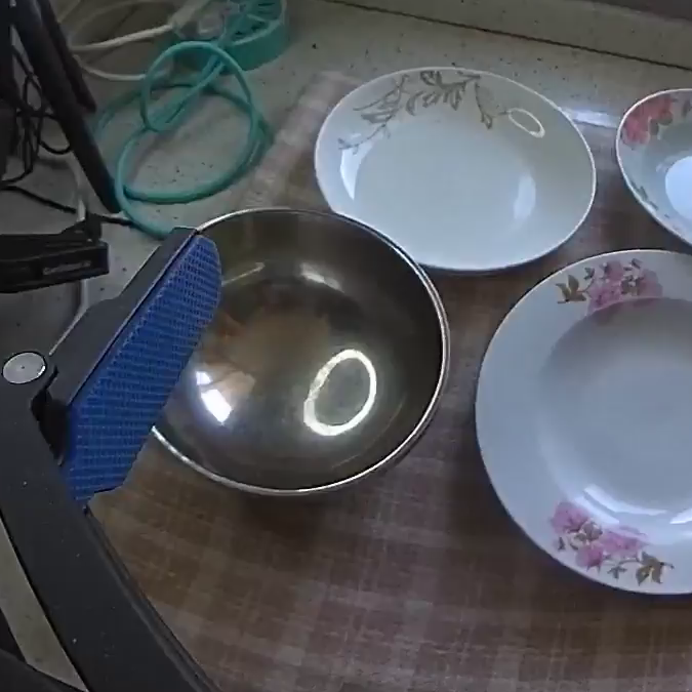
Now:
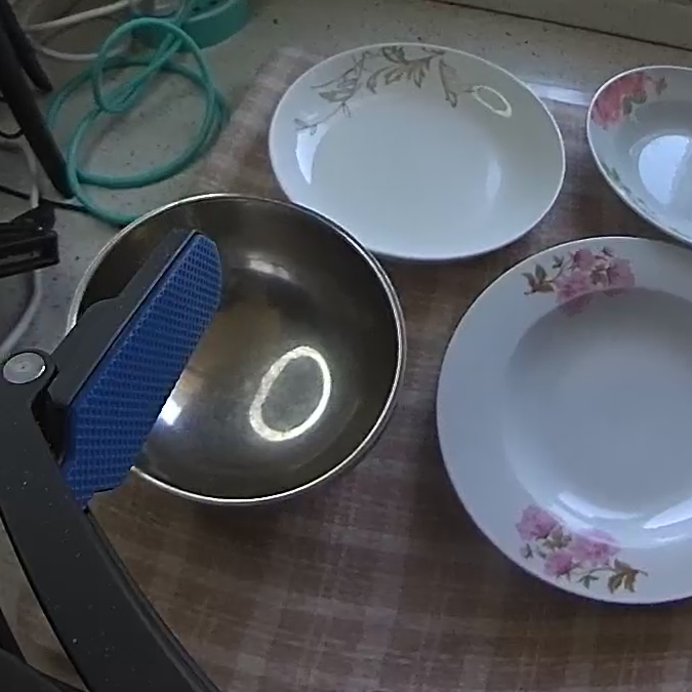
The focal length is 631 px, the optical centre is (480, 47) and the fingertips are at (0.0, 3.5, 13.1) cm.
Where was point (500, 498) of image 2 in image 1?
[534, 494]
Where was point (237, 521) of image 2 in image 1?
[281, 516]
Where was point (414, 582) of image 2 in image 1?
[451, 575]
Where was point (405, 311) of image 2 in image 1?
[449, 318]
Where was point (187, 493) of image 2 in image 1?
[238, 484]
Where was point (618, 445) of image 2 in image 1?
[646, 445]
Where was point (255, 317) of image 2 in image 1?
[305, 322]
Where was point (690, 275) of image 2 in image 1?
out of view
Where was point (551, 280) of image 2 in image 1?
[583, 290]
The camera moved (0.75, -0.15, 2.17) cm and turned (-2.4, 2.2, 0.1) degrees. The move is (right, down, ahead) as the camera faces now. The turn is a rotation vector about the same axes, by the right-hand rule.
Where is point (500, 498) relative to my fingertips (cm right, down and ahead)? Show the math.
Same point in image 1: (534, 494)
Lens distortion: significant, but it mostly cancels in the depth
Corrected for the turn = (534, 494) rotated by (2.4, -2.2, -0.1) degrees = (509, 454)
Parallax in y = 454 − 498 = -44 px
Pixels from centre = 454 − 47 = 407 px
Depth = (focal length × move down − pixels from centre × move ahead) / parallax = (631 × (-0.15) − 407 × 2.17) / (-44) = (-94.65 − 883.19) / (-44) = -977.84 / (-44) = 22.2 cm
Right of the camera ≈ 0.9 cm
Down from the camera ≈ 19.5 cm
Offset = (right, down, depth) − fingertips = (0.9, 19.5, 22.2) − (0.0, 3.5, 13.1) = (0.9, 16.0, 9.1) cm
Would the fingertips close on that exact spot? no
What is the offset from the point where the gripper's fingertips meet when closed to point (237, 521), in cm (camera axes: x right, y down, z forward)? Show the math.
Same point in image 1: (281, 516)
Lens distortion: too large to triangulate
Depth by eye ≈ 21.0 cm
Right of the camera ≈ -11.0 cm
Down from the camera ≈ 21.5 cm
Offset = (right, down, depth) − fingertips = (-11.0, 21.5, 21.0) − (0.0, 3.5, 13.1) = (-11.0, 18.0, 7.9) cm
Would the fingertips close on that exact spot? no
